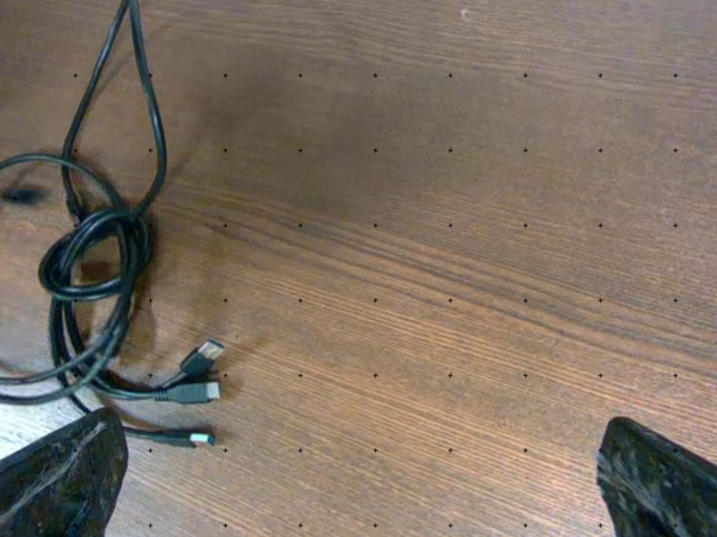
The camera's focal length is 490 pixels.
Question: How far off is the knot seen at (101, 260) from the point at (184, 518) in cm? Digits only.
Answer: 20.0

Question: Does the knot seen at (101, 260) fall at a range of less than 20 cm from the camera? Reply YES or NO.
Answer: NO

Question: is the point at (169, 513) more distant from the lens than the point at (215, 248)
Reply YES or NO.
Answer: NO

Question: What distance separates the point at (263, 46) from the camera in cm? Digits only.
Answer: 40.9

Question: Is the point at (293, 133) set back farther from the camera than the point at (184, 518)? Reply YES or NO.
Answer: YES

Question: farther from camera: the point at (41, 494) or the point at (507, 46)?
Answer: point at (507, 46)

